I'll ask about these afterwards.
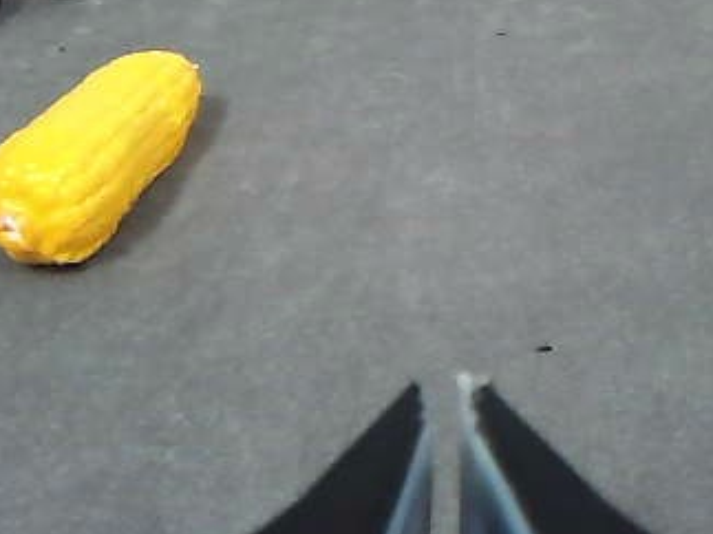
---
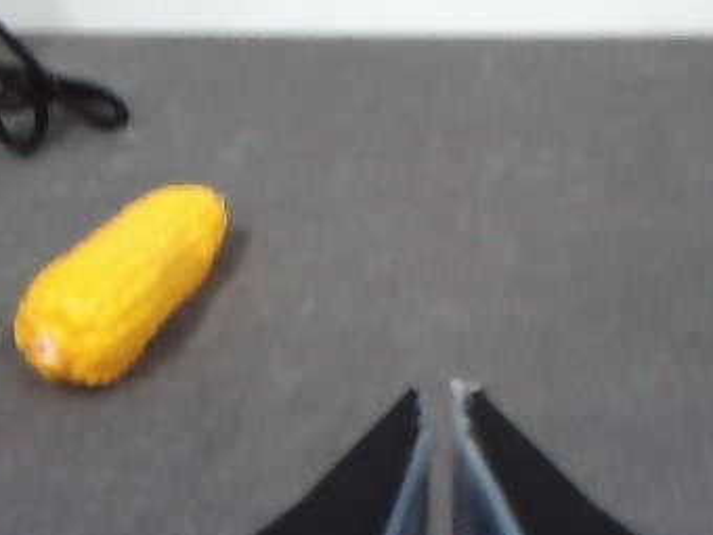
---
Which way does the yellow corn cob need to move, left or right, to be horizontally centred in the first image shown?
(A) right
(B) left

A

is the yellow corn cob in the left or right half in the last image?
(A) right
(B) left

B

